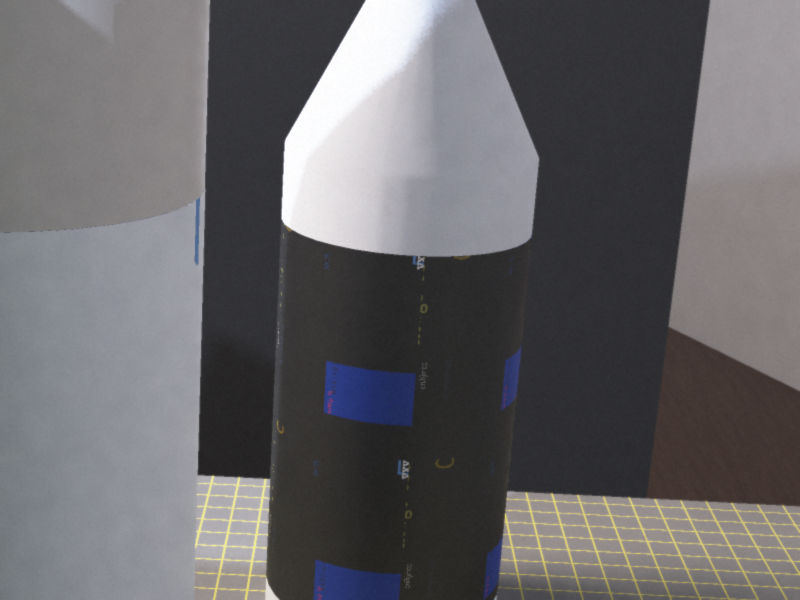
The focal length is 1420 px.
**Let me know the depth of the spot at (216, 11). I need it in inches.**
30 inches

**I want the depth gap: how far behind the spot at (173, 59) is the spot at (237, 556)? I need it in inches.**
8 inches

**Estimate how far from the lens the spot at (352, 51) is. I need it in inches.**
14 inches

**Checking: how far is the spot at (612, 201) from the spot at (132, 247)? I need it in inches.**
23 inches

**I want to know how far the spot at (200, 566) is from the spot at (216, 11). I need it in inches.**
16 inches

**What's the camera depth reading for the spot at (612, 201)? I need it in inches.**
32 inches

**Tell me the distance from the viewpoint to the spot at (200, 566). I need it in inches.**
17 inches

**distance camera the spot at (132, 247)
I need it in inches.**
9 inches

